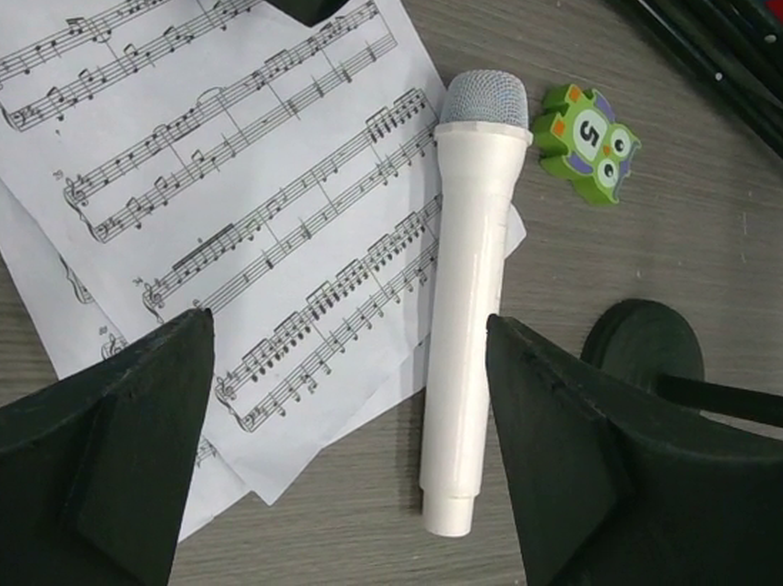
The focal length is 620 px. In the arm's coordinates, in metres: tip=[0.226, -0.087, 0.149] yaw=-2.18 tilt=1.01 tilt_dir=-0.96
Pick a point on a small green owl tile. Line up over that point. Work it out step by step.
Small green owl tile: at (586, 144)
Going straight down, the gripper lands at: (199, 302)
Offset right in the picture ≈ 0.221 m
Offset up in the picture ≈ 0.091 m
Picture right, in the arm's axes = (cos(yaw), sin(yaw)) = (cos(-2.18), sin(-2.18)) = (-0.572, -0.820)
Picture up, in the arm's axes = (-sin(yaw), cos(yaw)) = (0.820, -0.572)
Move = offset right * picture right + offset up * picture up = 0.221 * (-0.572, -0.820) + 0.091 * (0.820, -0.572) = (-0.052, -0.233) m
Target = tip + move = (0.226, -0.087) + (-0.052, -0.233) = (0.174, -0.320) m
Distance to move = sqrt((-0.052)^2 + (-0.233)^2) = 0.239 m
Lined up to begin with (within 0.02 m)? 0.239 >= 0.02, so no
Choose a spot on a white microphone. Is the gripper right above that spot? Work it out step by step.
White microphone: at (481, 136)
Going straight down, the gripper lands at: (199, 302)
Offset right in the picture ≈ 0.122 m
Offset up in the picture ≈ 0.079 m
Picture right, in the arm's axes = (cos(yaw), sin(yaw)) = (cos(-2.18), sin(-2.18)) = (-0.572, -0.820)
Picture up, in the arm's axes = (-sin(yaw), cos(yaw)) = (0.820, -0.572)
Move = offset right * picture right + offset up * picture up = 0.122 * (-0.572, -0.820) + 0.079 * (0.820, -0.572) = (-0.005, -0.145) m
Target = tip + move = (0.226, -0.087) + (-0.005, -0.145) = (0.221, -0.232) m
Distance to move = sqrt((-0.005)^2 + (-0.145)^2) = 0.145 m
Lined up (within 0.02 m)? 0.145 >= 0.02, so no
